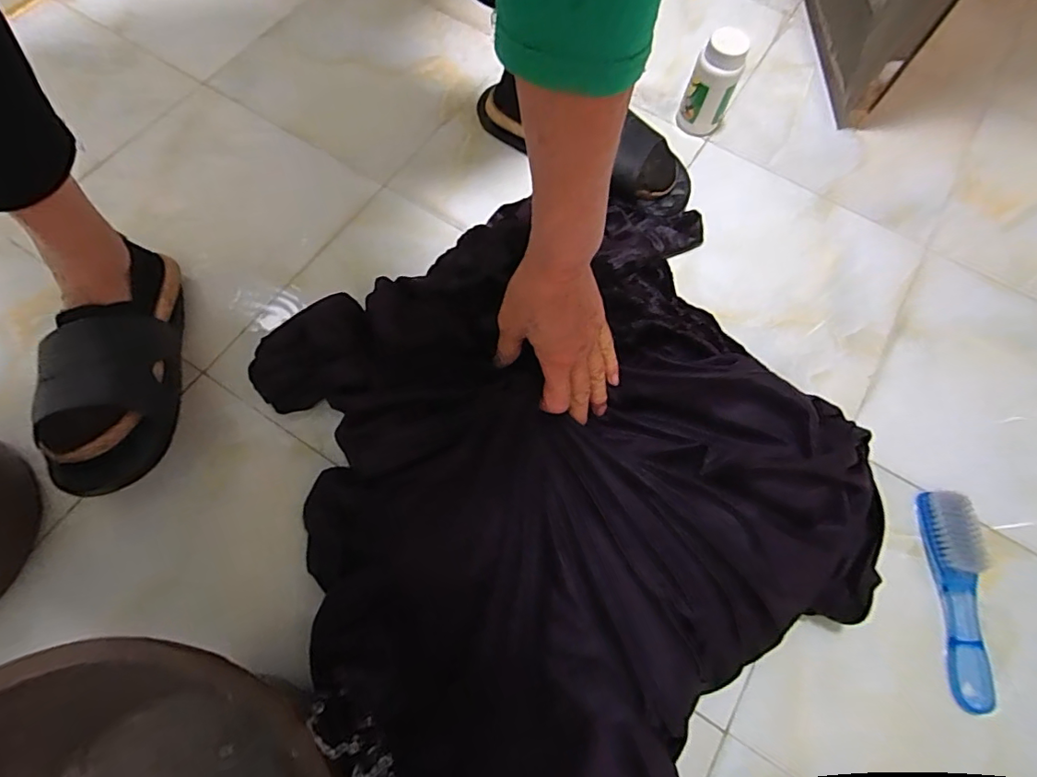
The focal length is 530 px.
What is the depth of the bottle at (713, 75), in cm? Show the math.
Edge pixels: (736, 27), (690, 135)
Physical span across the view ≈ 14.3 cm
Span in the image = √((736 − 690)² + (135 − 27)²) = 117 px
Distance = focal length × physical span / span in the image = 530 × 14.3 / 117 = 64.8 cm
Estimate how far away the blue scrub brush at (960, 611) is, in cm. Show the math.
Edge pixels: (941, 490), (985, 714)
Physical span across the view ≈ 20.7 cm
Span in the image = √((985 − 941)² + (714 − 490)²) = 228 px
Distance = focal length × physical span / span in the image = 530 × 20.7 / 228 = 48.1 cm
